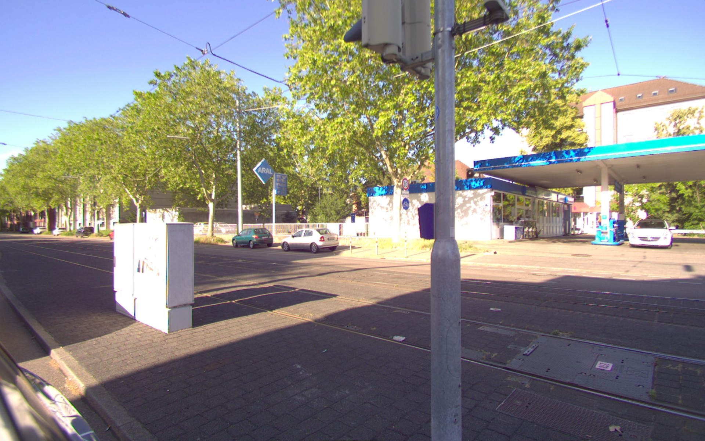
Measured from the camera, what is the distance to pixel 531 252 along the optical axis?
696 inches

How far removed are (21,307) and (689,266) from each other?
18009 millimetres

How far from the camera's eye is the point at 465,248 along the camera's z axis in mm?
18406

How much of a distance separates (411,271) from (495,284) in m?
2.91

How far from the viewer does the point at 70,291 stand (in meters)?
7.84

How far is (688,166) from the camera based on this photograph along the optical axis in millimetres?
22010

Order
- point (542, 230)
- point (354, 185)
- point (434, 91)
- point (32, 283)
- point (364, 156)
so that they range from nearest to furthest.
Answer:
point (434, 91), point (32, 283), point (364, 156), point (542, 230), point (354, 185)

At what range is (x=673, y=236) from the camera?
1824 centimetres

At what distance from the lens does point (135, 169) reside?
126 ft

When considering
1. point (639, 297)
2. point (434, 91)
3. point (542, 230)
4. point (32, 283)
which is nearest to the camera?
point (434, 91)

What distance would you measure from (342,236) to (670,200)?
3449 cm

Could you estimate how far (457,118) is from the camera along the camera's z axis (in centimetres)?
191

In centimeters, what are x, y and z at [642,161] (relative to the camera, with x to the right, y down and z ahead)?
(1625, -307, 2018)

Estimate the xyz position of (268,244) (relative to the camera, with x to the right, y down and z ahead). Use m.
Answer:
(-5.70, 1.82, 26.63)

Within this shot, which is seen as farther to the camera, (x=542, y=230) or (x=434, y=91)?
(x=542, y=230)

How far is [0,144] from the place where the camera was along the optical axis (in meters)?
19.2

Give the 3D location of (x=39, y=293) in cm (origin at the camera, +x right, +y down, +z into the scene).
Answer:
(-650, 153, 774)

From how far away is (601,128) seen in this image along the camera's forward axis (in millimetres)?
49322

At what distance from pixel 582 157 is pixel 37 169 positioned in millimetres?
77913

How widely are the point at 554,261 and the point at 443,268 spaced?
5336 millimetres

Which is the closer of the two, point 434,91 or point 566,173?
point 434,91

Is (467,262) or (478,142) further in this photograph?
(478,142)

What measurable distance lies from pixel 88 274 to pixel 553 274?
13.9 metres
